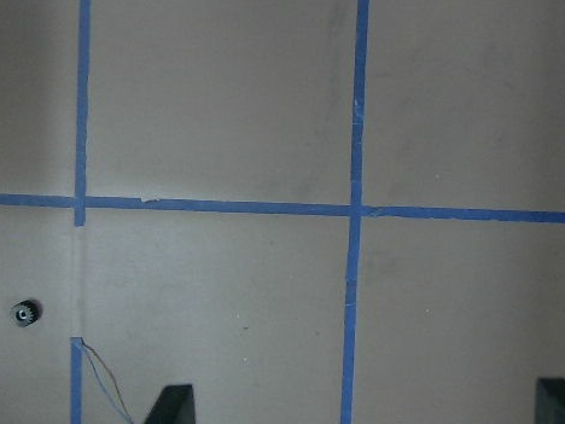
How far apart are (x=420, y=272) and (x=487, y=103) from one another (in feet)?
0.527

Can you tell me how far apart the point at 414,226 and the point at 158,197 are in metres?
0.230

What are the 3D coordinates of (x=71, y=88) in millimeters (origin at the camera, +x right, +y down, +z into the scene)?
(-185, -109, 505)

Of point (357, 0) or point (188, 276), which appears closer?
point (357, 0)

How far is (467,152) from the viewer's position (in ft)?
1.591

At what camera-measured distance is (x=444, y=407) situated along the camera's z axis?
50.9 centimetres

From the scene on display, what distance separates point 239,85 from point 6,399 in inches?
14.12

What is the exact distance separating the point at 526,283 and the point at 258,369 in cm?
25.4

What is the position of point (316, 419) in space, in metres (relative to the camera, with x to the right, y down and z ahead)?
(0.032, 0.190, 0.519)

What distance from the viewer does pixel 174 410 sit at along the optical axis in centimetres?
13.4

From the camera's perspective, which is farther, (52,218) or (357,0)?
(52,218)

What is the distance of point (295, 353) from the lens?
20.26 inches

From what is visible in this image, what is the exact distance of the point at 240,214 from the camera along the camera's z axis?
0.505 metres

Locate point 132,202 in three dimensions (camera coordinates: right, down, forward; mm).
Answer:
(-134, -9, 512)

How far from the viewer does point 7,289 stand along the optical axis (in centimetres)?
52.8

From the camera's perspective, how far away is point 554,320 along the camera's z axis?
0.494 m

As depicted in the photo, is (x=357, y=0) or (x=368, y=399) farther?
(x=368, y=399)

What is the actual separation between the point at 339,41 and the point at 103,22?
20.8 centimetres

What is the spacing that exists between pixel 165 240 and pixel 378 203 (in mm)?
193

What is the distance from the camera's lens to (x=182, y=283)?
20.30 inches

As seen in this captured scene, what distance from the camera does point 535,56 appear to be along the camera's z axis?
472 millimetres
